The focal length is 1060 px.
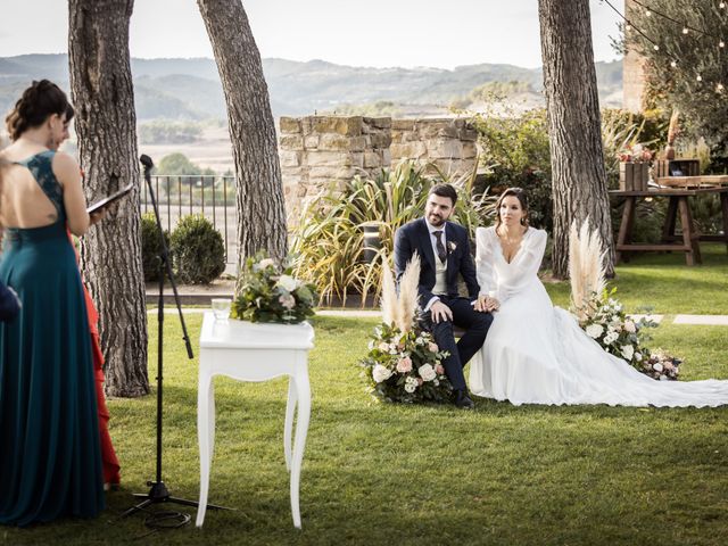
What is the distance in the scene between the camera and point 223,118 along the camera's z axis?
32688 millimetres

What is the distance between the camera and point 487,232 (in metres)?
6.88

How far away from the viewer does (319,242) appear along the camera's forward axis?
10.5m

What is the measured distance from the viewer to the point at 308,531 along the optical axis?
4.22m

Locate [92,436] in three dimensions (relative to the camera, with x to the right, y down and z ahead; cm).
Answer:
(-110, 66, 429)

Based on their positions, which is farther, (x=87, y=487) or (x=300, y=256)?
(x=300, y=256)

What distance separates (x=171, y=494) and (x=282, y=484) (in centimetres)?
52

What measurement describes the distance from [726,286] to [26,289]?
867 centimetres

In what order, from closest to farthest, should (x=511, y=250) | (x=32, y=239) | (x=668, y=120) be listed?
(x=32, y=239), (x=511, y=250), (x=668, y=120)

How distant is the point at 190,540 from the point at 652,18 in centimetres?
1438

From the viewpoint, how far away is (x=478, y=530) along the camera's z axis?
423 centimetres

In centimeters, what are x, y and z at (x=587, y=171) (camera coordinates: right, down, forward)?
(242, -110, 1141)

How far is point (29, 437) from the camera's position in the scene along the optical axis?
4199mm

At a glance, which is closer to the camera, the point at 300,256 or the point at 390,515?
the point at 390,515

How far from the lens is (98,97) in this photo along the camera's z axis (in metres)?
6.10

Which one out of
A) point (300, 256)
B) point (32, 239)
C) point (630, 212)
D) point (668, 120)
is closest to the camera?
point (32, 239)

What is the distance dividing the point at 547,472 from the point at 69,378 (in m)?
2.26

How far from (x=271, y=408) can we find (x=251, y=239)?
11.1ft

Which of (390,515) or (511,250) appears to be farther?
(511,250)

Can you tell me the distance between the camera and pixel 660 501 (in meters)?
4.57

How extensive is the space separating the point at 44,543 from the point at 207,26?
243 inches

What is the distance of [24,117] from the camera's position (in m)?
4.21

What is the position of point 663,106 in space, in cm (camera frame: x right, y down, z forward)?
(483, -269, 1703)
